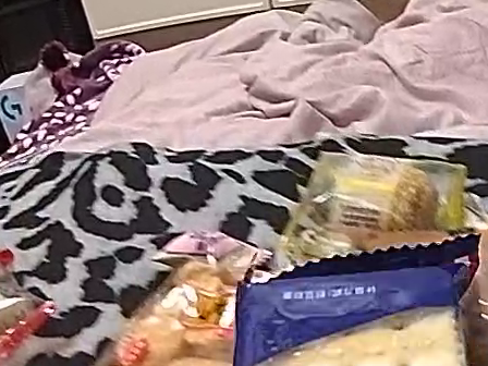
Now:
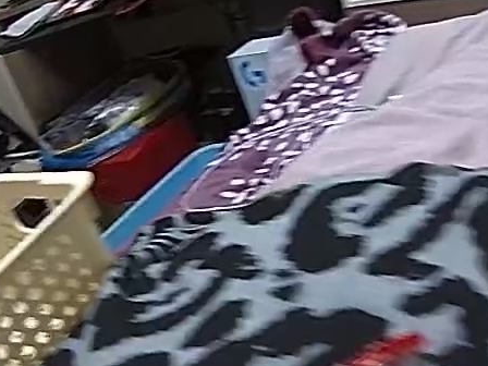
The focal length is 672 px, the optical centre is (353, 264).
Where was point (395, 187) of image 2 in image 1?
[38, 170]
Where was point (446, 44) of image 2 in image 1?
[173, 66]
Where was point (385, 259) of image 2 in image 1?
[17, 218]
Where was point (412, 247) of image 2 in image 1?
[37, 208]
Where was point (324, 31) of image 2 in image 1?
[73, 62]
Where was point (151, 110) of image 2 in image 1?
out of view
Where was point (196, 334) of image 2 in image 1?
out of view
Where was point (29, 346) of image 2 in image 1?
out of view
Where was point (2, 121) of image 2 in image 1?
out of view
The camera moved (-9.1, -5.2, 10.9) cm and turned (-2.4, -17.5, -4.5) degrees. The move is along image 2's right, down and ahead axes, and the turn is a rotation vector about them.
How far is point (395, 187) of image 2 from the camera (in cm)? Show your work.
Match in image 1: (38, 170)
Lens distortion: too large to triangulate
Depth by eye ≈ 33.0 cm
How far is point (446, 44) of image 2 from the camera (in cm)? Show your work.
Match in image 1: (173, 66)
Lens distortion: too large to triangulate
Depth by eye ≈ 104.4 cm
